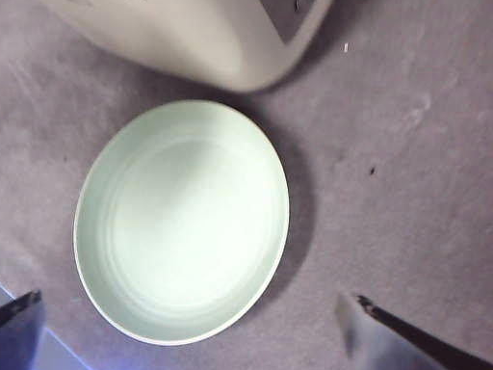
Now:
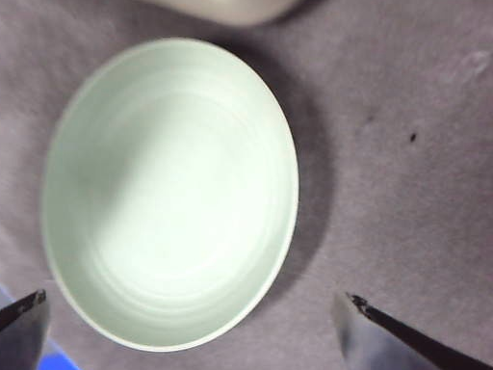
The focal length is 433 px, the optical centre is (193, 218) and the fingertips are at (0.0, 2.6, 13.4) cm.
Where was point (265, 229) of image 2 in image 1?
[262, 244]
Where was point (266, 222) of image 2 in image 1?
[263, 237]
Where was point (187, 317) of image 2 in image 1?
[198, 318]
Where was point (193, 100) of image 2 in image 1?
[205, 146]
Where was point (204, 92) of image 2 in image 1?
[214, 140]
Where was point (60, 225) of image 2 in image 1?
[89, 249]
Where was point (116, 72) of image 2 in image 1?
[142, 125]
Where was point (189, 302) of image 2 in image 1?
[200, 307]
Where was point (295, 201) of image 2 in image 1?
[286, 220]
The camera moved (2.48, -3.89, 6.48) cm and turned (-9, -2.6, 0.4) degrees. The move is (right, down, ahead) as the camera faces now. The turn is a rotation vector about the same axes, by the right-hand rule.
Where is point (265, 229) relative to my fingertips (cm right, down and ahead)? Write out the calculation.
In image 1: (262, 244)
Lens distortion: small
With the camera's turn undone = (262, 244) rotated by (9, 2.6, -0.4) degrees = (283, 175)
Parallax in y = 175 - 229 = -54 px
Pixels from centre = 175 - 218 = -43 px
Depth = (focal length * move down - pixels from centre * move ahead) / parallax = (433 * (-3.89) - (-43) * 6.48) / (-54) = (-1684.37 - (-278.64)) / (-54) = -1405.73 / (-54) = 26.0 cm
Right of the camera = (x - centre x) * depth / focal length = (265 - 193) * 26.0 / 433 = 4.3 cm
Down from the camera = (y - centre y) * depth / focal length = (229 - 218) * 26.0 / 433 = 0.7 cm
From the fingertips = (right, down, depth) - fingertips = (4.3, 0.7, 26.0) - (0.0, 2.6, 13.4) = (4.3, -1.9, 12.6) cm
Would closing now pinch that exact spot? no
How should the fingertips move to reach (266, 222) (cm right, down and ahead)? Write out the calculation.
In image 1: (263, 237)
Lens distortion: small
With the camera's turn undone = (263, 237) rotated by (9, 2.6, -0.4) degrees = (284, 168)
Parallax in y = 168 - 222 = -54 px
Pixels from centre = 168 - 218 = -50 px
Depth = (focal length * move down - pixels from centre * move ahead) / parallax = (433 * (-3.89) - (-50) * 6.48) / (-54) = (-1684.37 - (-324)) / (-54) = -1360.37 / (-54) = 25.2 cm
Right of the camera = (x - centre x) * depth / focal length = (266 - 193) * 25.2 / 433 = 4.2 cm
Down from the camera = (y - centre y) * depth / focal length = (222 - 218) * 25.2 / 433 = 0.2 cm
From the fingertips = (right, down, depth) - fingertips = (4.2, 0.2, 25.2) - (0.0, 2.6, 13.4) = (4.2, -2.4, 11.8) cm
Would closing now pinch that exact spot? no
